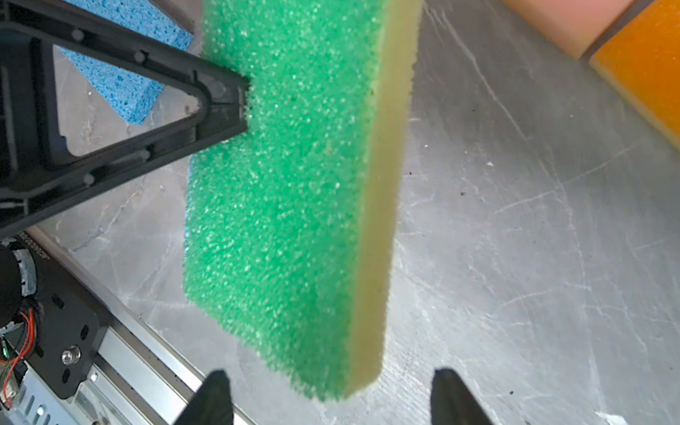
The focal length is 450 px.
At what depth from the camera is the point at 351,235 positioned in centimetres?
10.6

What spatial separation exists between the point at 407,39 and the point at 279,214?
53mm

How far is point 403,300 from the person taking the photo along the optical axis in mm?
269

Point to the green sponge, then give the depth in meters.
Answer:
(301, 123), 0.112 meters

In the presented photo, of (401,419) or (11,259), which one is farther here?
(11,259)

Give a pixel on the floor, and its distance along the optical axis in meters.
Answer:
(572, 234), 0.237 meters

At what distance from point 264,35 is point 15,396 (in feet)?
1.31

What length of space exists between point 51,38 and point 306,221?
7.8cm

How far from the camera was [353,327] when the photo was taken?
0.11m

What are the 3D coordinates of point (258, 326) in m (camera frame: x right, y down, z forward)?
(-0.022, 0.028, 0.127)

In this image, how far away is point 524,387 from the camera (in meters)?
0.25

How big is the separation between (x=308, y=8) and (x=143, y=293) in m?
0.28

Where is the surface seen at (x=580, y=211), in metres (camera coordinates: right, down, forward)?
(0.122, -0.002, 0.235)

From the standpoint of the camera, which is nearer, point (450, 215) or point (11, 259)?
point (450, 215)

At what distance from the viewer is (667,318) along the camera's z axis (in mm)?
225

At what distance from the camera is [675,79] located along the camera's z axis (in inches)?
7.83

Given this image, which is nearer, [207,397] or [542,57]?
[207,397]

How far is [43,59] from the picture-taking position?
4.91 inches

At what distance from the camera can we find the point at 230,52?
0.421 feet
